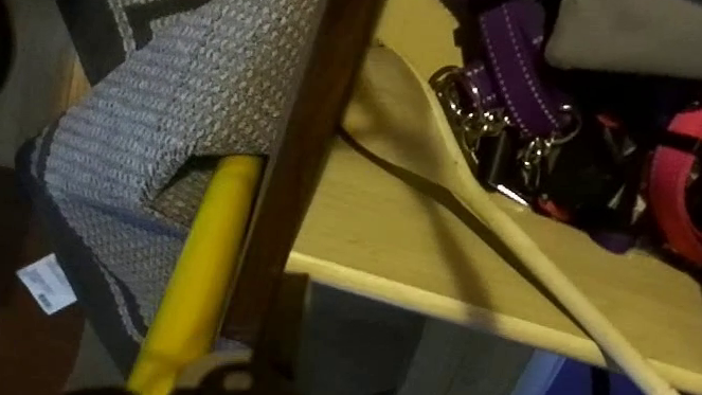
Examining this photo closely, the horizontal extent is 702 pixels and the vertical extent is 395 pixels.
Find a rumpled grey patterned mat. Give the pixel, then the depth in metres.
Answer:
[200,54], 1.096 metres

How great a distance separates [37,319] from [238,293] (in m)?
1.308

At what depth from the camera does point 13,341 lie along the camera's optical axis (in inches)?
59.31

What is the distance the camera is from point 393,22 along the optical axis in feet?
1.454

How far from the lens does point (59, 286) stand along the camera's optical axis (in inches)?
56.37

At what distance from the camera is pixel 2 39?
1.254 metres

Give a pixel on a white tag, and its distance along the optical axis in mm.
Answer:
(48, 286), 1433 mm

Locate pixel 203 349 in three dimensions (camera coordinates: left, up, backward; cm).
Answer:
(13.5, -14.1, -71.7)

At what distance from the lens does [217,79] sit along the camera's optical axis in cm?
106.9

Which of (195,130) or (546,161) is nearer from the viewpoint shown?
(546,161)

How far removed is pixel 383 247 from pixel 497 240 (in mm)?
78

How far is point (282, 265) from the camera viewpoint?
0.302 meters

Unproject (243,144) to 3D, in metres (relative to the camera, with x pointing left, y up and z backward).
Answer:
(0.149, 0.073, -1.083)

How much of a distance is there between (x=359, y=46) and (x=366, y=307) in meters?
1.208

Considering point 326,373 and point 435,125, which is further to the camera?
point 326,373

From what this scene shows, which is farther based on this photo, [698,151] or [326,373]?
[326,373]

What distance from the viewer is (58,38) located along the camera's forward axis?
1.264m

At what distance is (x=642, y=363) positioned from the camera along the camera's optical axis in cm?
33.6

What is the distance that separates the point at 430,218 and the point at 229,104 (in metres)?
0.705
